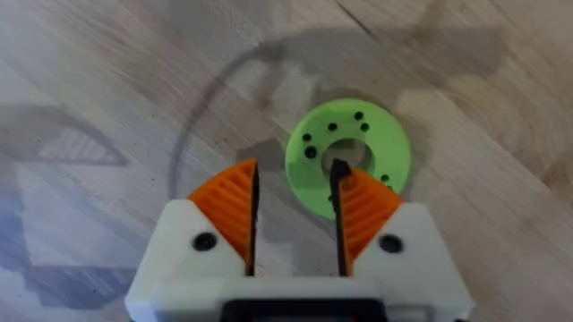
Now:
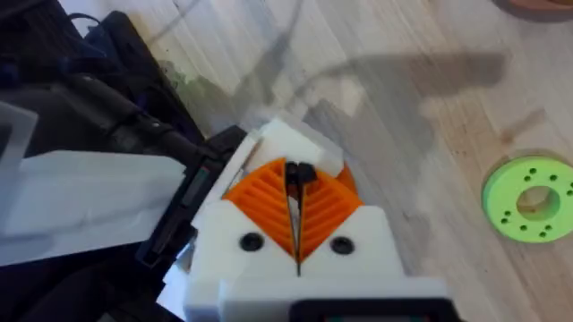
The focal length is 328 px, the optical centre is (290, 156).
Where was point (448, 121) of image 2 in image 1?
[184, 106]
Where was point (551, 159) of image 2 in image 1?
[317, 108]
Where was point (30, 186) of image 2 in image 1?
out of view
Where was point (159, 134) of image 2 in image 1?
out of view
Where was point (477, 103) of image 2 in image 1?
[204, 69]
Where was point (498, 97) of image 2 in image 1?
[223, 53]
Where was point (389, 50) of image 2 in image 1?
[62, 43]
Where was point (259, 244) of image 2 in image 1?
on the gripper
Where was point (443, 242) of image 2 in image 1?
[266, 259]
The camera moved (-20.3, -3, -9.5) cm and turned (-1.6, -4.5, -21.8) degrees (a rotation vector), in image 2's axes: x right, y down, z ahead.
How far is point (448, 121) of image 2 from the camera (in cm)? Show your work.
Match in image 1: (184, 106)
Lens distortion: small
With the camera's turn undone = (184, 106) rotated by (1.6, 4.5, 21.8) degrees = (238, 67)
Disparity in x = 238 − 448 = -210 px
Pixels from centre = 238 − 290 = -52 px
Depth = (focal length × move right − pixels from centre × move ahead) ÷ disparity = (328 × (-20.3) − (-52) × (-9.5)) ÷ (-210) = (-6658.4 − 494) ÷ (-210) = -7152.4 ÷ (-210) = 34.1 cm
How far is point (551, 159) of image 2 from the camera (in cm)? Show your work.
Match in image 1: (317, 108)
Lens distortion: small
With the camera's turn undone = (317, 108) rotated by (1.6, 4.5, 21.8) degrees = (361, 117)
Disparity in x = 361 − 551 = -190 px
Pixels from centre = 361 − 290 = 71 px
Depth = (focal length × move right − pixels from centre × move ahead) ÷ disparity = (328 × (-20.3) − 71 × (-9.5)) ÷ (-190) = (-6658.4 − (-674.5)) ÷ (-190) = -5983.9 ÷ (-190) = 31.5 cm
